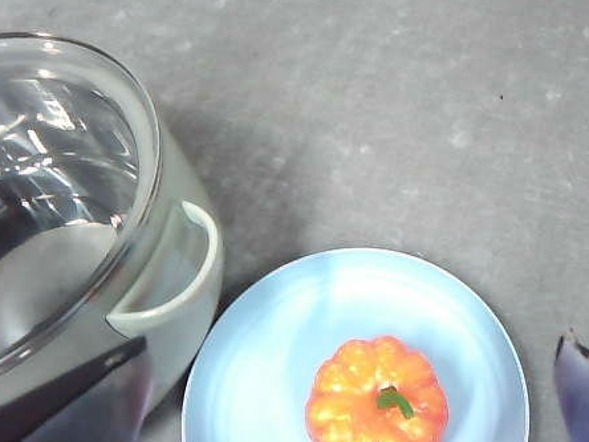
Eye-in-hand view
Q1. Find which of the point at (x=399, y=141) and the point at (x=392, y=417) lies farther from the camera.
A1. The point at (x=399, y=141)

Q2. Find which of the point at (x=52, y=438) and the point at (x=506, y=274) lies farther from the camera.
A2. The point at (x=506, y=274)

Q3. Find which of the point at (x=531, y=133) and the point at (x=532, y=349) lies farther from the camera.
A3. The point at (x=531, y=133)

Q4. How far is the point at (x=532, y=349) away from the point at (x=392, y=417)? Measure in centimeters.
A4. About 11.8 centimetres

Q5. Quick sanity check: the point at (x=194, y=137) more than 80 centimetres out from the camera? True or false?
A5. False

